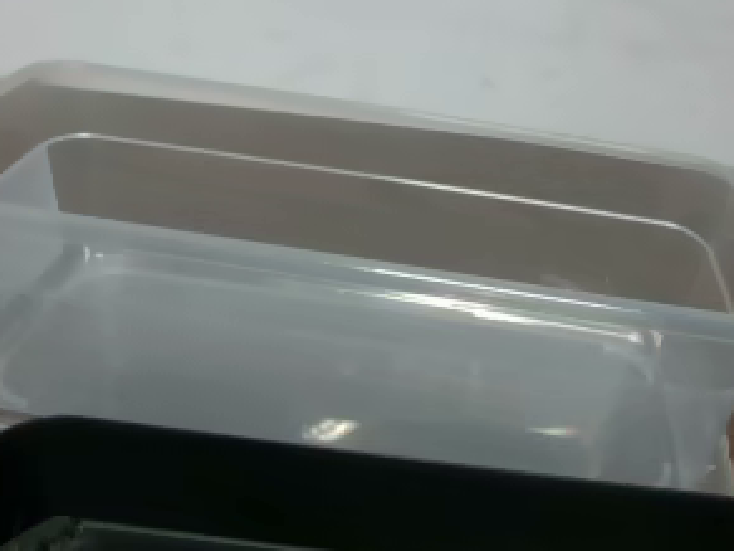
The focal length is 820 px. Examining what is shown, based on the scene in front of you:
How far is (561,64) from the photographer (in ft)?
1.859

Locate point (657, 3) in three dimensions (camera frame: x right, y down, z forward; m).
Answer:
(0.198, -0.185, 0.537)

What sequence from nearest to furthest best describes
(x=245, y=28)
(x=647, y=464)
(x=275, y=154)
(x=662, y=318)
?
(x=662, y=318) < (x=647, y=464) < (x=275, y=154) < (x=245, y=28)

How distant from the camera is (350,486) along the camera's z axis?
0.902 feet

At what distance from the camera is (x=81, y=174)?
393 mm

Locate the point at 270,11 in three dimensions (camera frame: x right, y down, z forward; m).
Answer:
(-0.066, -0.183, 0.573)

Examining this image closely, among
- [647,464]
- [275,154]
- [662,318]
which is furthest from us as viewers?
[275,154]

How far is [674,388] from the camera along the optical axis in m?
0.265

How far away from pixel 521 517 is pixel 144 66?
1.501 feet

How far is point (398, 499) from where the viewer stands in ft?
0.901

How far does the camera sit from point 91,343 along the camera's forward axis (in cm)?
29.6

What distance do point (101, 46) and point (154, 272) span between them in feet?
1.273

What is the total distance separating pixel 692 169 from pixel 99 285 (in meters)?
0.243

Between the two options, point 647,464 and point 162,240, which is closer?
point 162,240

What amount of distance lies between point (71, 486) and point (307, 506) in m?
0.080

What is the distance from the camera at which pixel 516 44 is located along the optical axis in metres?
0.563

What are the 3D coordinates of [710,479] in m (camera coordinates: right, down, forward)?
(0.138, 0.082, 0.317)

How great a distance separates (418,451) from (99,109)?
0.214 m

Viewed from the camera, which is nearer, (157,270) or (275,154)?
(157,270)

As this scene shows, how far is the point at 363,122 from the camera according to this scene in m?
0.368

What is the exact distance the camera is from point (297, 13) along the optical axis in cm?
57.1

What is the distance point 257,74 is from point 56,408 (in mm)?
341

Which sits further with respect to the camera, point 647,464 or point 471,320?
point 647,464
